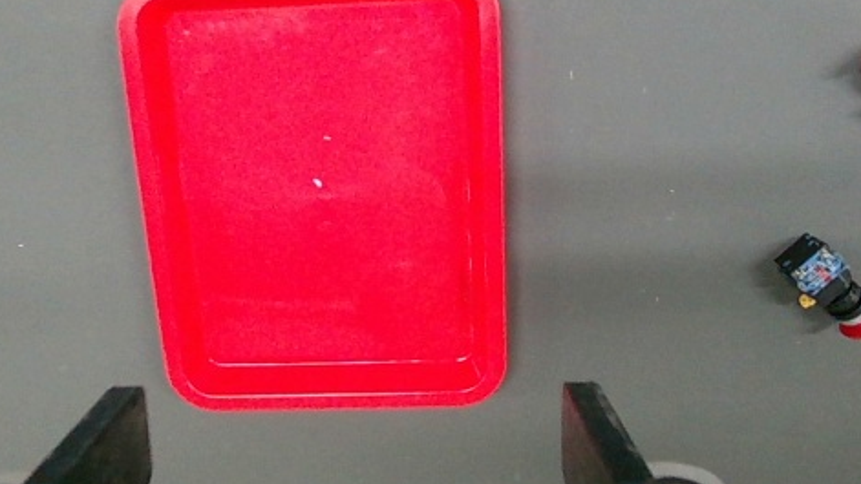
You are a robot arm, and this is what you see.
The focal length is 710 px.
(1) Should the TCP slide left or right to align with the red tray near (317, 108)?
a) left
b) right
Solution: a
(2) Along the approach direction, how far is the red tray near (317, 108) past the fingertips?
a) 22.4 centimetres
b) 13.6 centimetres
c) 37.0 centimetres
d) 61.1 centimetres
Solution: c
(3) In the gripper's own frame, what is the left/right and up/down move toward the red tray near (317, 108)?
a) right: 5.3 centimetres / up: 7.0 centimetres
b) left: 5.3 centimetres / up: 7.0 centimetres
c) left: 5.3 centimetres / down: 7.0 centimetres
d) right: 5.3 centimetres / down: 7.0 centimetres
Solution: b
